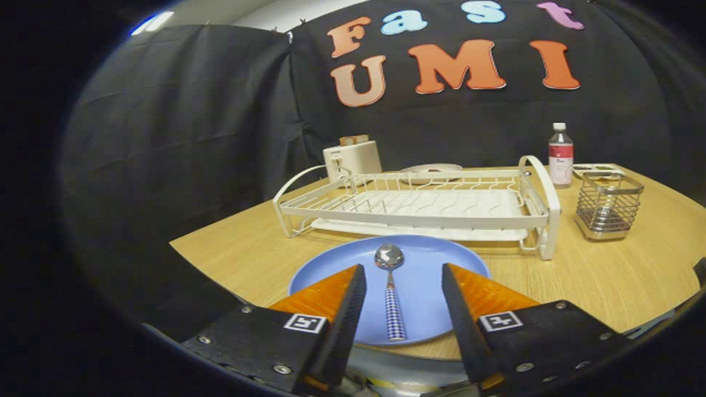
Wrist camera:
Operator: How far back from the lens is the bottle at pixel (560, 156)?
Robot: 37.4 cm, roughly.
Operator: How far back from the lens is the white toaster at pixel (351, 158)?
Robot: 72.8 cm, roughly.
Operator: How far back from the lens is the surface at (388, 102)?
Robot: 84.9 cm, roughly.
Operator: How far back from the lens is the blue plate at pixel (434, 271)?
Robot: 26.0 cm, roughly.
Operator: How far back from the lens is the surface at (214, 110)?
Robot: 79.2 cm, roughly.
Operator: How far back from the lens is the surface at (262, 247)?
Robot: 43.7 cm, roughly.
